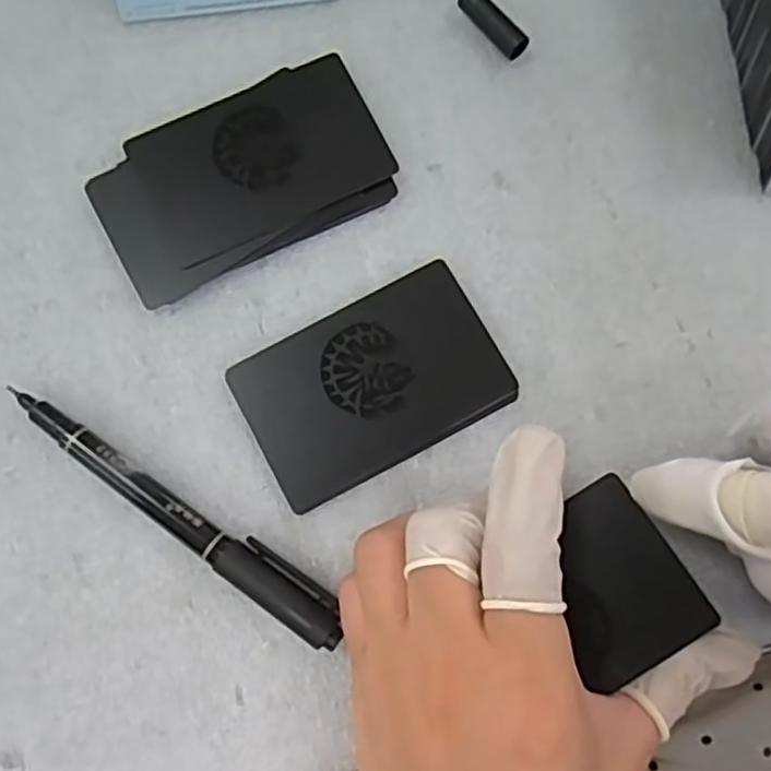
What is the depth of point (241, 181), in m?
0.257
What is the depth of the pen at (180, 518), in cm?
23.5
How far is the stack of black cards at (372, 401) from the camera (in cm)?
24.8
